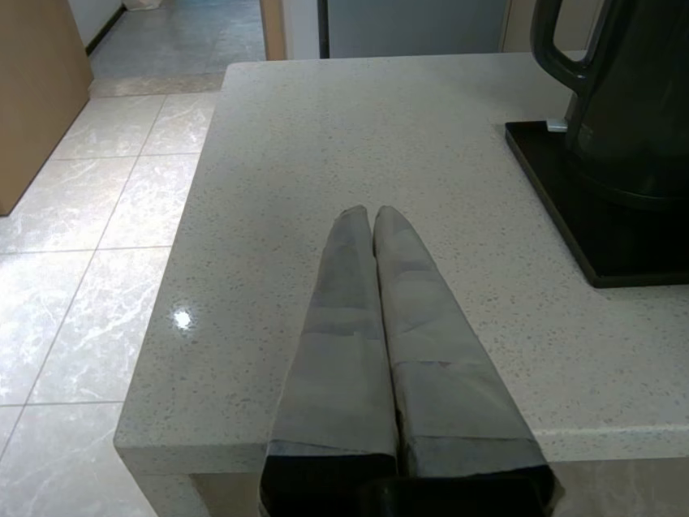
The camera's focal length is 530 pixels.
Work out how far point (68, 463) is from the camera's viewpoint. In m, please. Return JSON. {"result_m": 1.29}
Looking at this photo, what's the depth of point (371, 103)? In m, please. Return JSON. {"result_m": 0.69}
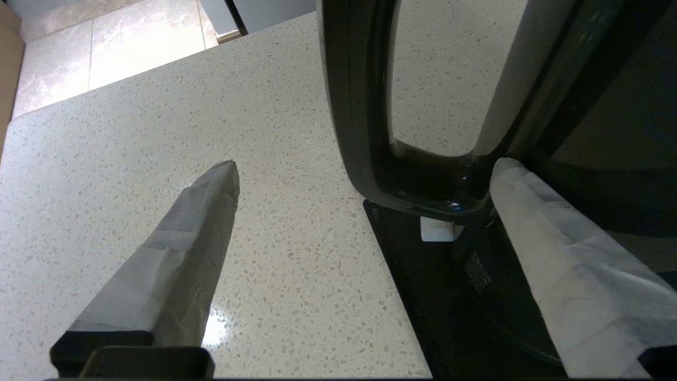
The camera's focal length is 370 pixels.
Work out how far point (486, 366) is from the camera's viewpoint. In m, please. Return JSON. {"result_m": 0.22}
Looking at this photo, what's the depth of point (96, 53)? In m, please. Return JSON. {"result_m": 2.17}
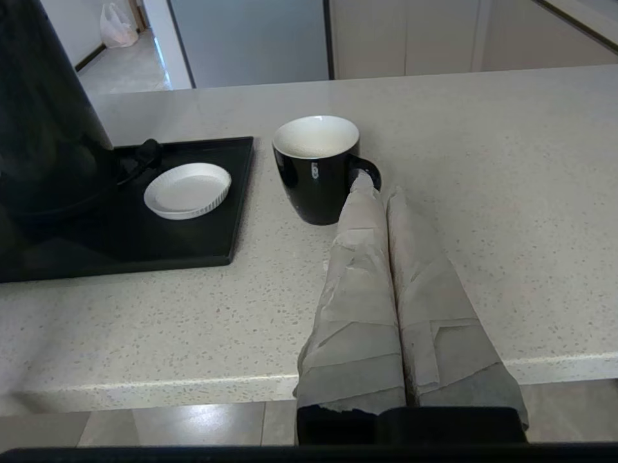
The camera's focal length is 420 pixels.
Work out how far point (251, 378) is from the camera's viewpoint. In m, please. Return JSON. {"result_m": 0.31}
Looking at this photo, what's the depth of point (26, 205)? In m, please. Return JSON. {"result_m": 0.47}
